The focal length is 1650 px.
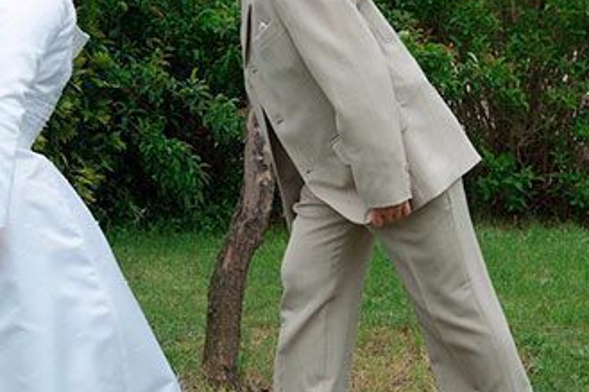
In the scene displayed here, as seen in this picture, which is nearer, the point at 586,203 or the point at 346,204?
the point at 346,204

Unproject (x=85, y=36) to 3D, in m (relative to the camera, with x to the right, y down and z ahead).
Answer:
(-0.60, -0.46, 4.73)

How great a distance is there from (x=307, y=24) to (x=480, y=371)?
3.44ft

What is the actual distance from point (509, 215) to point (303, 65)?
587 centimetres

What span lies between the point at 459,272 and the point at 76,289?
3.37 feet

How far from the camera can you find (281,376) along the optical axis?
4.64 meters

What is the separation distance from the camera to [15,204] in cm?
439

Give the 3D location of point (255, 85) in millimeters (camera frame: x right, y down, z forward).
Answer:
(-109, -307, 4560)

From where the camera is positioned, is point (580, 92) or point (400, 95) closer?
point (400, 95)

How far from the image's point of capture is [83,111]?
846cm

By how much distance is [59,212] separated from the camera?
4461 mm

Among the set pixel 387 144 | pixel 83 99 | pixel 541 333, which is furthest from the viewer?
pixel 83 99

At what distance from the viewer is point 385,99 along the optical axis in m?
4.27

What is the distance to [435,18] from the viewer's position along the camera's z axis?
32.9ft

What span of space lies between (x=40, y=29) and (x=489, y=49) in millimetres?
5893

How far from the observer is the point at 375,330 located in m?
6.74

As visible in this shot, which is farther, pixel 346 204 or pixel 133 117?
pixel 133 117

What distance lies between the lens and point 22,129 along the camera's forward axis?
177 inches

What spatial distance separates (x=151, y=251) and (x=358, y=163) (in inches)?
172

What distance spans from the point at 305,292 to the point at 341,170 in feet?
1.23

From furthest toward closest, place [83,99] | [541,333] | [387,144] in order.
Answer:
1. [83,99]
2. [541,333]
3. [387,144]

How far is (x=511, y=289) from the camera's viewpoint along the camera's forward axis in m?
7.54

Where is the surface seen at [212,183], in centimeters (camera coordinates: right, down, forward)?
(-49, -7, 975)
